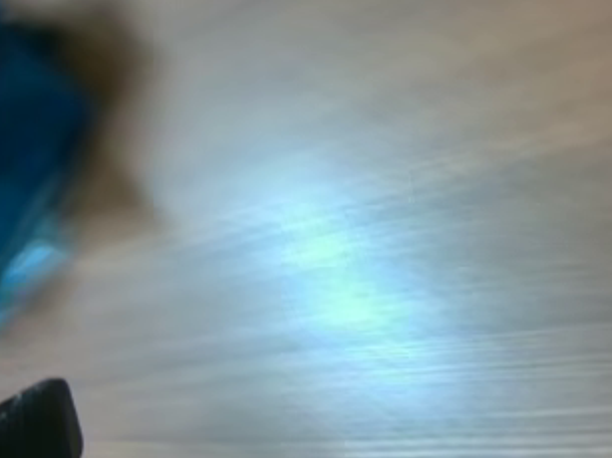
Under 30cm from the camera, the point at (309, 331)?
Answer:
nope
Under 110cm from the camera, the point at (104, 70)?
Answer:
yep
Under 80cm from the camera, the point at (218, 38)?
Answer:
yep
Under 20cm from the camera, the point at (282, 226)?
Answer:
nope
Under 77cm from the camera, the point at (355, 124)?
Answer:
yep
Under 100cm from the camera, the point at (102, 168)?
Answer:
yep
